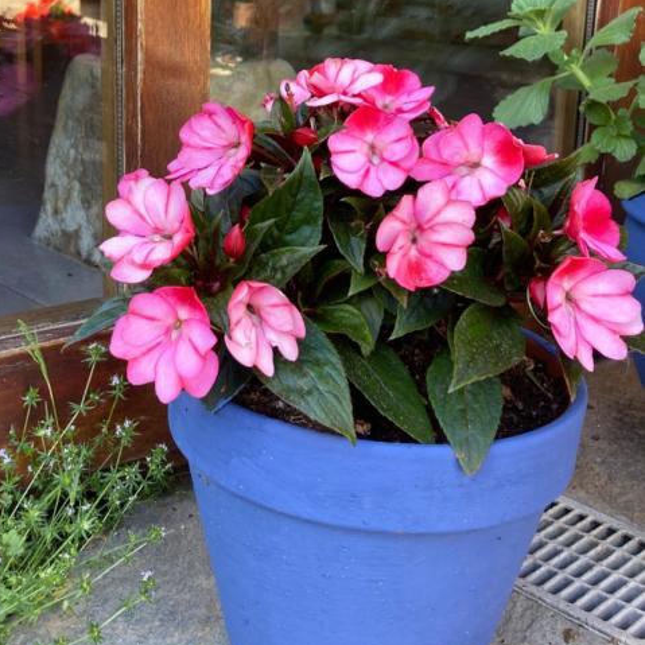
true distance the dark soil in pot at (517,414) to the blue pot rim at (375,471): 125 mm
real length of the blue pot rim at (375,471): 246 mm
